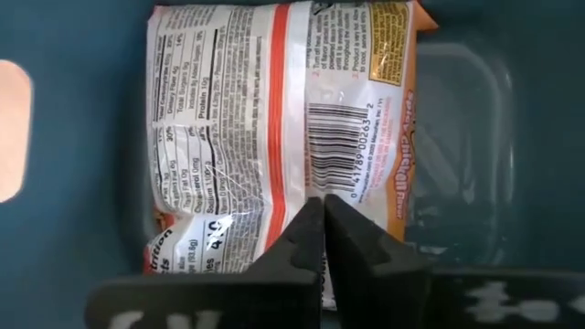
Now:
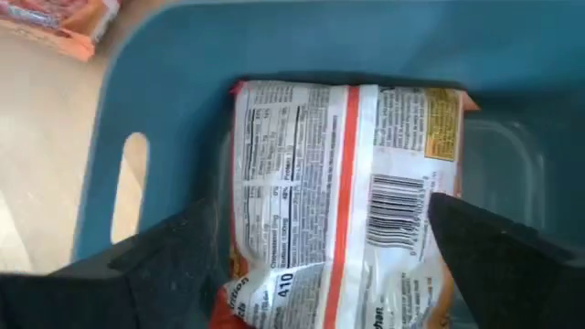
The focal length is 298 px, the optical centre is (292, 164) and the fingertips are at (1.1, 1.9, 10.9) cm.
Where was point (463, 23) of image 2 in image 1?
out of view
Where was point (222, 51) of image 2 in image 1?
out of view
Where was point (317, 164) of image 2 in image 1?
[239, 97]
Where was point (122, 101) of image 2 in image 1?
out of view
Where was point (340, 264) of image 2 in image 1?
[279, 210]
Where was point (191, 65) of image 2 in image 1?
out of view
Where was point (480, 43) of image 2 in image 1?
out of view
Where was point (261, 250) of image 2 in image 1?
[183, 199]
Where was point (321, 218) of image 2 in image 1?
[249, 163]
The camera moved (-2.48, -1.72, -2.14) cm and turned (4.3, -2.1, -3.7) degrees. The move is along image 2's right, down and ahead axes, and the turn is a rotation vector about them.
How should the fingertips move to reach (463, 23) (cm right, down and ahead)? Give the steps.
In image 1: out of view, so can't triangulate
Depth ≈ 10.5 cm
Right of the camera = (x - centre x) × depth / focal length = (463 - 292) × 10.5 / 298 = 6.0 cm
Down from the camera = (y - centre y) × depth / focal length = (23 - 164) × 10.5 / 298 = -5.0 cm
From the fingertips = (right, down, depth) - fingertips = (6.0, -5.0, 10.5) - (1.1, 1.9, 10.9) = (4.9, -6.9, -0.4) cm
Is that point where the fingertips would close? no
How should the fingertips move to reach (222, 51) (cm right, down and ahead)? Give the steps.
In image 1: out of view, so can't triangulate
Depth ≈ 13.2 cm
Right of the camera = (x - centre x) × depth / focal length = (222 - 292) × 13.2 / 298 = -3.1 cm
Down from the camera = (y - centre y) × depth / focal length = (51 - 164) × 13.2 / 298 = -5.0 cm
From the fingertips = (right, down, depth) - fingertips = (-3.1, -5.0, 13.2) - (1.1, 1.9, 10.9) = (-4.2, -6.9, 2.3) cm
Is that point where the fingertips would close? no
